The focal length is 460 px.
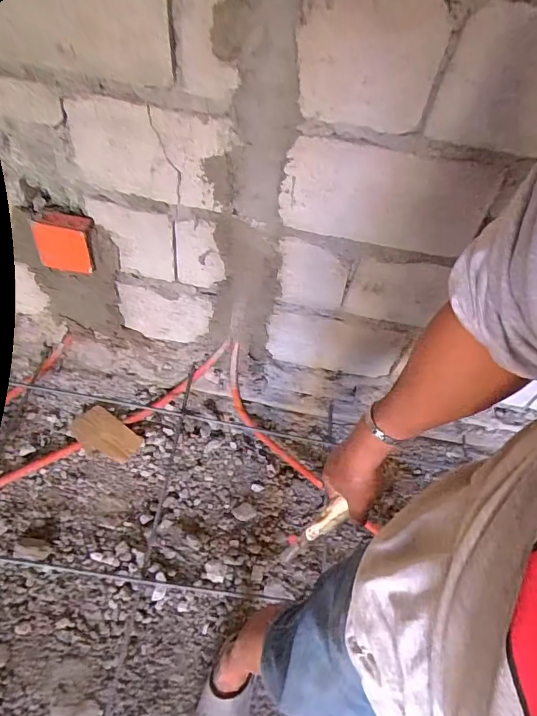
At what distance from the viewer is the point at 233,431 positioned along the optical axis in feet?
4.15

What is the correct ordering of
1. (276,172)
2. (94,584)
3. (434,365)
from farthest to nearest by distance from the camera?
(94,584), (276,172), (434,365)

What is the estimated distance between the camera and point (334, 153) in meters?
0.81

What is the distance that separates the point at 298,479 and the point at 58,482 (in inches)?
24.17

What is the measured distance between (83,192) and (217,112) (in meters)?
0.38

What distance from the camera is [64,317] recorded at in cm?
125.6

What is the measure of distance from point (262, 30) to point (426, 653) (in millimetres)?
806

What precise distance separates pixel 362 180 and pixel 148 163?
417 millimetres

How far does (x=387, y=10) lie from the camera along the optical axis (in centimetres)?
66.1

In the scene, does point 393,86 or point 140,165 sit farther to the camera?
point 140,165

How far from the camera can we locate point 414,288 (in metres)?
1.04

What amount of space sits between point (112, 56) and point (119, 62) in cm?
1.5

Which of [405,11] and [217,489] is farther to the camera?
[217,489]

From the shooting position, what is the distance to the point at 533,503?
0.26m

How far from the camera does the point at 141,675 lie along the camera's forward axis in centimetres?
93.9

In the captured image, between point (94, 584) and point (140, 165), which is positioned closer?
point (140, 165)

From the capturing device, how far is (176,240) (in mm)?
1026

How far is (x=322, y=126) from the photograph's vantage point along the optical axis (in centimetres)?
78.3

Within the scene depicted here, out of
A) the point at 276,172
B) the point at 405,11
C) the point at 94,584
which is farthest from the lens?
the point at 94,584

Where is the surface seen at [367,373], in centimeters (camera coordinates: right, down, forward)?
(28.1, 4.3, 128.9)

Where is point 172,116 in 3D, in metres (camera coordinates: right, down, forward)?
(-0.173, -0.435, 0.819)

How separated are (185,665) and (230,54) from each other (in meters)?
1.16

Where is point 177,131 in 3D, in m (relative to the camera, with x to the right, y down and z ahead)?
(-0.167, -0.416, 0.838)
